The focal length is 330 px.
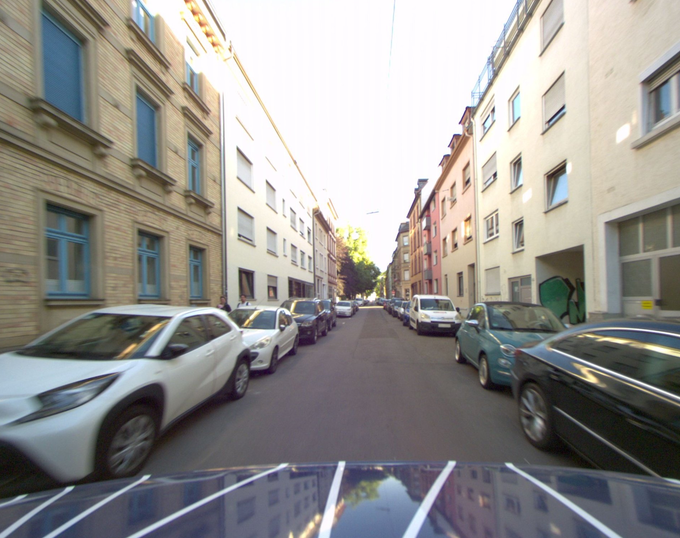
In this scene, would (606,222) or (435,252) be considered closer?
(606,222)

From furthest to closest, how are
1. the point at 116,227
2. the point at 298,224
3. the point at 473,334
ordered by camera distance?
1. the point at 298,224
2. the point at 116,227
3. the point at 473,334

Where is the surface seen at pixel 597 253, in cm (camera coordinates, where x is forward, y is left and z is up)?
(884, -699, 41)

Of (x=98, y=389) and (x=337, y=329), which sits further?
(x=337, y=329)

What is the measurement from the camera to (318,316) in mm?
12623

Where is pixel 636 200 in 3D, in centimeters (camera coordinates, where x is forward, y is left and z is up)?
(756, -679, 155)

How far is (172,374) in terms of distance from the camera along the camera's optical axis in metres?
3.54

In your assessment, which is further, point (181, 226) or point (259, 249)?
point (259, 249)

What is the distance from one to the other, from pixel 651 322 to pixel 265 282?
15.4 metres

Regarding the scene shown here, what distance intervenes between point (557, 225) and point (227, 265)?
12.1 meters

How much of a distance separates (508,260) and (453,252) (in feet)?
33.9

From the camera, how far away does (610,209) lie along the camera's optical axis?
27.6 feet

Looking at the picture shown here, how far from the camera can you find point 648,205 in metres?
7.19

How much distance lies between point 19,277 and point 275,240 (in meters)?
15.2

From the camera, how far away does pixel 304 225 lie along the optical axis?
96.5ft

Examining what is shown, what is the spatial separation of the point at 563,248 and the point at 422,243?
31.1 meters

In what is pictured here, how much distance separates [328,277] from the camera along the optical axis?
42.8 m

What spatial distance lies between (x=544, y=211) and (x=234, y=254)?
12036 mm

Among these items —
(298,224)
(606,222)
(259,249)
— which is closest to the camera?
(606,222)

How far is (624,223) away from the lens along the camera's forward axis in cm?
815

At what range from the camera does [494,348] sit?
520 centimetres

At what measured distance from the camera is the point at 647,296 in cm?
765

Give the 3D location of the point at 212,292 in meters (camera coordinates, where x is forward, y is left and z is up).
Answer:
(12.00, 4.67, -0.91)
